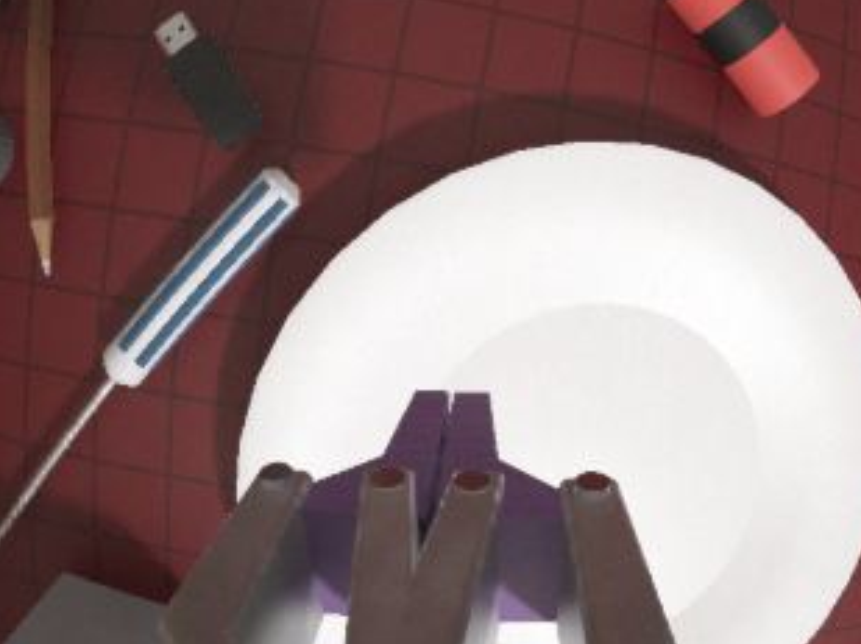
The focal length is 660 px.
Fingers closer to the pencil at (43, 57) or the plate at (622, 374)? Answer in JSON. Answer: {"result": "plate"}
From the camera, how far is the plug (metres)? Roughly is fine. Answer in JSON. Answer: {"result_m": 0.16}
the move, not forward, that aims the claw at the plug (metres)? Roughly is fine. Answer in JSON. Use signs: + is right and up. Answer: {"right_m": -0.08, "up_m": 0.06}
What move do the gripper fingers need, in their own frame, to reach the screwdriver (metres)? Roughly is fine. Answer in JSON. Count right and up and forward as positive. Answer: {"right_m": -0.08, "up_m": 0.01, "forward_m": 0.06}
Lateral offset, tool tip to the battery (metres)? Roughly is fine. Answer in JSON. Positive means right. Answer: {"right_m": 0.08}
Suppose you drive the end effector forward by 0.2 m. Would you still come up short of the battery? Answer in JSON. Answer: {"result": false}
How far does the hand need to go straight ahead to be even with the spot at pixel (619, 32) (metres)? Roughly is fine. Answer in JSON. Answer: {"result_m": 0.12}
